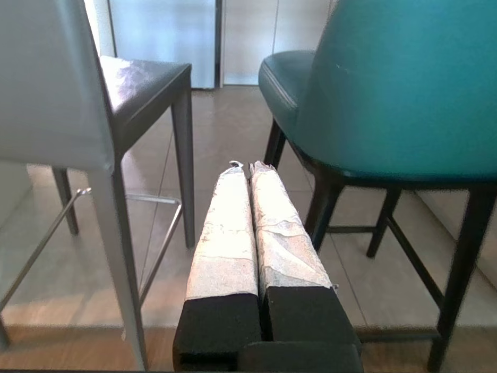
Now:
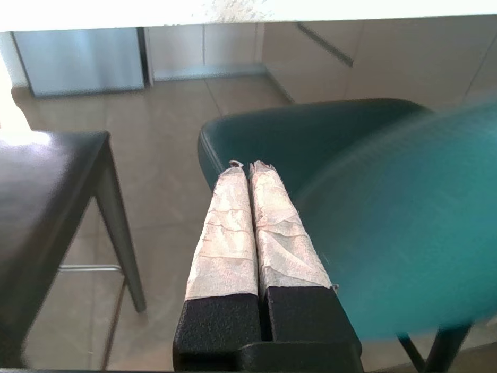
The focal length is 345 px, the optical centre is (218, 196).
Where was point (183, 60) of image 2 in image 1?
[252, 68]
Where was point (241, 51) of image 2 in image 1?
hidden
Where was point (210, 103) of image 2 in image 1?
hidden
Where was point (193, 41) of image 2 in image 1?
[263, 51]
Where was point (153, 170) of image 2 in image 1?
[214, 149]
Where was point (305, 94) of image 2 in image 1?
hidden
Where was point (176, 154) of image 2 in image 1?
[236, 140]
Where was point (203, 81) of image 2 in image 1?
hidden
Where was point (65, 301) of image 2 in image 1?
[129, 230]
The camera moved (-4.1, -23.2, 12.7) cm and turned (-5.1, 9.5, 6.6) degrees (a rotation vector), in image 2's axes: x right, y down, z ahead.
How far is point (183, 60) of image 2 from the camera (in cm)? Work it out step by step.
Match in image 1: (252, 68)
Lens distortion: small
With the camera's turn undone = (252, 68) rotated by (5.1, -9.5, -6.6) degrees = (178, 32)
Parallax in y = 32 − 60 = -28 px
Pixels from centre = 32 − 196 = -164 px
Depth = (focal length × move down − pixels from centre × move ahead) ÷ parallax = (345 × (-23.2) − (-164) × 12.7) ÷ (-28) = (-8004 − (-2082.8)) ÷ (-28) = -5921.2 ÷ (-28) = 211.5 cm
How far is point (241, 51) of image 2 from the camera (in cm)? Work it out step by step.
Match in image 1: hidden, so can't triangulate
Depth ≈ 196.5 cm
